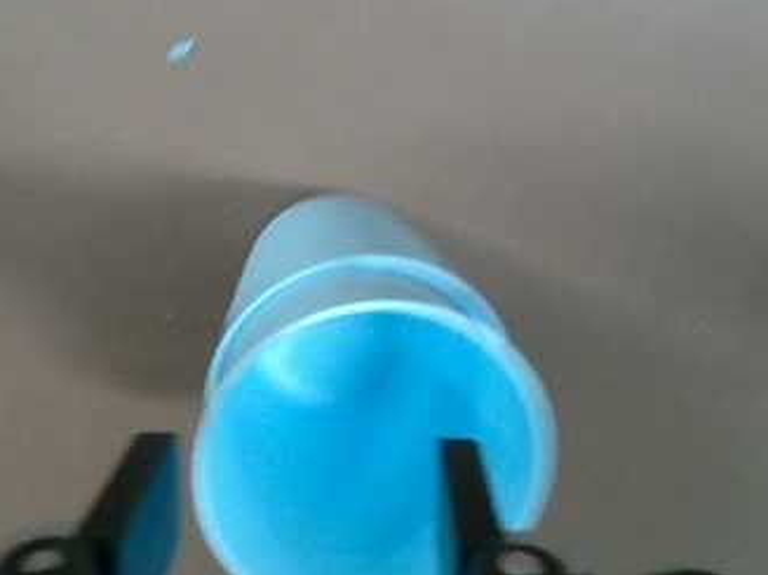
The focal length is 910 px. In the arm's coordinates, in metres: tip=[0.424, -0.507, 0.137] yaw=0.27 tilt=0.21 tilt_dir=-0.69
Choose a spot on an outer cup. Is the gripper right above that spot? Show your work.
Outer cup: pixel (320, 240)
Going straight down, the gripper lands at: (276, 254)
Gap right in the picture: about 0.010 m
Gap up in the picture: about 0.022 m
Picture right, in the arm's axes = (cos(yaw), sin(yaw)) = (cos(0.27), sin(0.27)) = (0.964, 0.267)
Picture up, in the arm's axes = (-sin(yaw), cos(yaw)) = (-0.267, 0.964)
Move = gap right * picture right + gap up * picture up = 0.010 * (0.964, 0.267) + 0.022 * (-0.267, 0.964) = (0.004, 0.024) m
Target = tip + move = (0.424, -0.507) + (0.004, 0.024) = (0.428, -0.483) m
Distance to move = sqrt(0.004^2 + 0.024^2) = 0.024 m
Lined up (within 0.02 m)? 0.024 >= 0.02, so no
